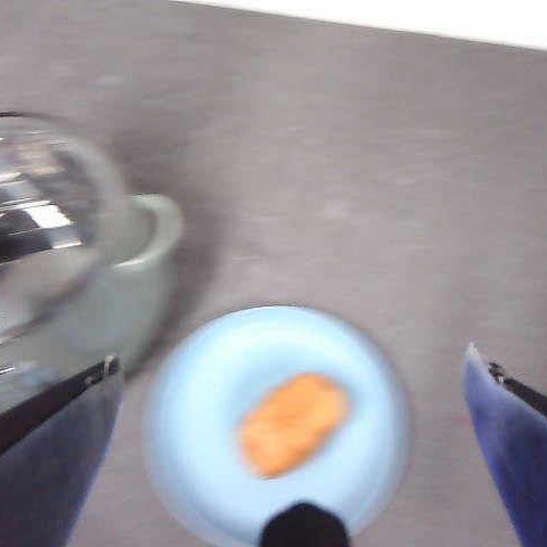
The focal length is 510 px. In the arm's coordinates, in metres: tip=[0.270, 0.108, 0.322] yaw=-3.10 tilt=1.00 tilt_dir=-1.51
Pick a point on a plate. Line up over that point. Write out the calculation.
Plate: pixel (195, 394)
Going straight down, the gripper lands: below the image
Gap right in the image ≈ -0.091 m
Gap up in the image ≈ 0.118 m
Image right, in the arm's axes = (cos(yaw), sin(yaw)) = (cos(-3.10), sin(-3.10)) = (-0.999, -0.042)
Image up, in the arm's axes = (-sin(yaw), cos(yaw)) = (0.042, -0.999)
Move = gap right · image right + gap up · image up = -0.091 · (-0.999, -0.042) + 0.118 · (0.042, -0.999) = (0.096, -0.114) m
New position = tip + move = (0.270, 0.108) + (0.096, -0.114) = (0.366, -0.006) m
Length of the move = √(0.096² + (-0.114)²) = 0.149 m
Lined up already (within 0.02 m)? 0.149 ≥ 0.02, so no
